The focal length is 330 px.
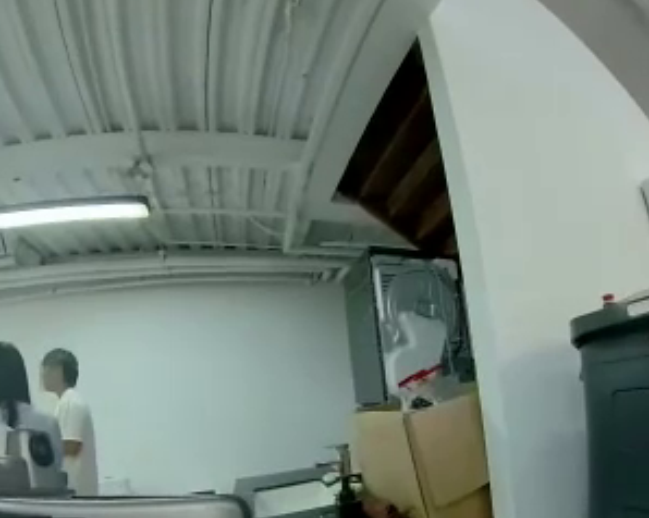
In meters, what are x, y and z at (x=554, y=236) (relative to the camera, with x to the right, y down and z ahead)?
(0.736, -0.119, 0.934)

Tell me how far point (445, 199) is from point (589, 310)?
1448mm

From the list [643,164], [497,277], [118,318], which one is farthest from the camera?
[118,318]

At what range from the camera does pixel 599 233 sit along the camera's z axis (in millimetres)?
1043

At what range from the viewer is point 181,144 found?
213.8cm

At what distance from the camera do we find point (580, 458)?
2.057ft

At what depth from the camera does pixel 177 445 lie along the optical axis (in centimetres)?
269.9

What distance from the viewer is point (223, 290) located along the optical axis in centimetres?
344.3

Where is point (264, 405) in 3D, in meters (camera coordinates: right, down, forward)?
(-0.629, 1.358, 3.000)

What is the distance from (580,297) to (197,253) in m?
3.181

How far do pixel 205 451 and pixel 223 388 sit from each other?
0.608 m

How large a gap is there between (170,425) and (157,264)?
144.1 cm

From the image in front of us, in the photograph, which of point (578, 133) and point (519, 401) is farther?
point (578, 133)

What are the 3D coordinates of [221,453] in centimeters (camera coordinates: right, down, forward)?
(-105.2, 170.1, 273.1)

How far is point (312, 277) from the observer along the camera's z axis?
363.8cm

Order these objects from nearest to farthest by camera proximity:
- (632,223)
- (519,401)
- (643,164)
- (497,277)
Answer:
1. (519,401)
2. (497,277)
3. (632,223)
4. (643,164)

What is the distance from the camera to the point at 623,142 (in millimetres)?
1529

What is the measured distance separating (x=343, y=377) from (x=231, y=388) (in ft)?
3.648

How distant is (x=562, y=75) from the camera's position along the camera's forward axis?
153.3cm

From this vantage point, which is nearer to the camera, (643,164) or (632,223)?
(632,223)

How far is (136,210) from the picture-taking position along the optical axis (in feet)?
7.316

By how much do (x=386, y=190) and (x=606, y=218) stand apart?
1.580 meters

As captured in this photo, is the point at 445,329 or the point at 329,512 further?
the point at 445,329
